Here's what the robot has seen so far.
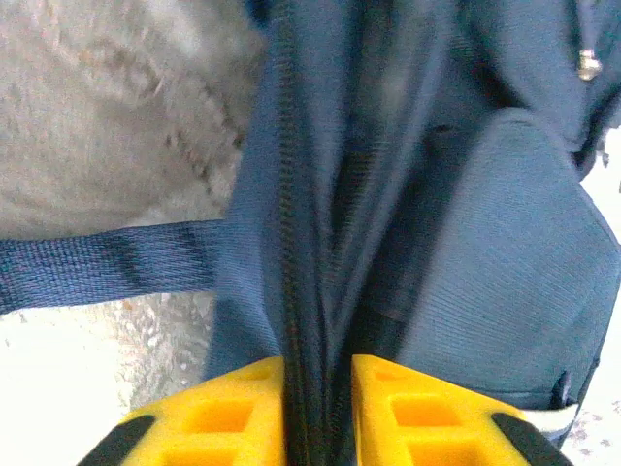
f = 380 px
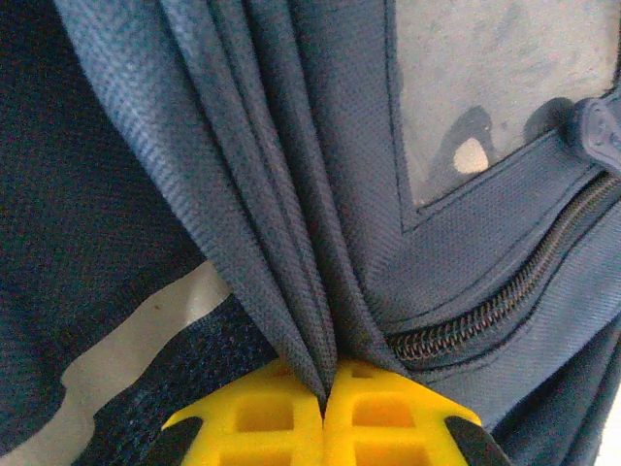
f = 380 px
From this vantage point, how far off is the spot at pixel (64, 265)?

Around 85 millimeters

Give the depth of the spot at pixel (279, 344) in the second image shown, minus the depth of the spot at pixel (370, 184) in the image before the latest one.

-40 millimeters

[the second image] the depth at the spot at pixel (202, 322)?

Around 97 millimeters

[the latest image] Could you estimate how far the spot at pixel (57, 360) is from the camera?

Around 87 millimeters

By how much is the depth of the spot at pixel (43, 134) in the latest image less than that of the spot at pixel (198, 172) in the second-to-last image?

56 millimeters

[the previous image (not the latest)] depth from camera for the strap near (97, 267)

Around 115 millimeters

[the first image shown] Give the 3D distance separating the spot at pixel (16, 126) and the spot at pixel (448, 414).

Around 124 millimeters

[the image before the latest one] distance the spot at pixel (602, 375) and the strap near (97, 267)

Around 736 millimeters

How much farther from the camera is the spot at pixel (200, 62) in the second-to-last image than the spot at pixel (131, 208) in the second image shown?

39 millimeters

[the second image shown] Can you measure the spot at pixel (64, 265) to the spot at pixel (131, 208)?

Around 19 millimeters

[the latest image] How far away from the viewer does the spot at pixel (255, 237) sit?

Around 66 millimeters

